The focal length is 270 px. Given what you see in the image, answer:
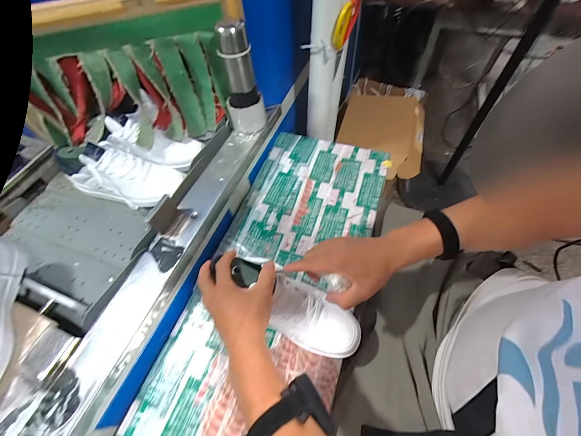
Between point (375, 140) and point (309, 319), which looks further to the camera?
point (375, 140)

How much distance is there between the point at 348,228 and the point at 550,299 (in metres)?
0.354

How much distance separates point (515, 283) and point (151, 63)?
2.677 ft

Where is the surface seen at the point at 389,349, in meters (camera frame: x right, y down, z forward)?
(0.179, 0.236, 0.486)

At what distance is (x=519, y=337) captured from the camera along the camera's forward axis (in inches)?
11.25

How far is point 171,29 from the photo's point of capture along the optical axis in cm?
56.8

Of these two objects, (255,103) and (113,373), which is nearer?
(113,373)

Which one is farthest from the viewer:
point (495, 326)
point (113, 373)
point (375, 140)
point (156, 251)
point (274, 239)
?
point (375, 140)

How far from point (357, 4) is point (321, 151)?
32.7 cm

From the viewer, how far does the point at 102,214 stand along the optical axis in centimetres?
65.1

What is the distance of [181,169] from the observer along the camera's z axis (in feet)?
2.177

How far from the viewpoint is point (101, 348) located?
17.49 inches

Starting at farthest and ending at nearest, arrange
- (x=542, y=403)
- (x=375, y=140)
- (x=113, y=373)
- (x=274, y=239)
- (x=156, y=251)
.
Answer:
(x=375, y=140)
(x=274, y=239)
(x=156, y=251)
(x=113, y=373)
(x=542, y=403)

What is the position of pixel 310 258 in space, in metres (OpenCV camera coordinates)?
(0.032, 0.064, 0.427)

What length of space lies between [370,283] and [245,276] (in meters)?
0.196

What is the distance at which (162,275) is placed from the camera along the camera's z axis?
1.660 ft

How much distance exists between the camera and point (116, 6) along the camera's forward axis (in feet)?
1.677

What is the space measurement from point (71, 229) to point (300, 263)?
0.570 metres

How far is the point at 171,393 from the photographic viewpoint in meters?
0.465

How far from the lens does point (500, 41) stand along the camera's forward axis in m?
1.466

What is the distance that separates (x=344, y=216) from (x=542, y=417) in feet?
1.456

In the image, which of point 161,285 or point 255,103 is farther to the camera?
point 255,103

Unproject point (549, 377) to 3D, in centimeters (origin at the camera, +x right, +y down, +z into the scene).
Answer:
(23.5, 14.4, 24.4)
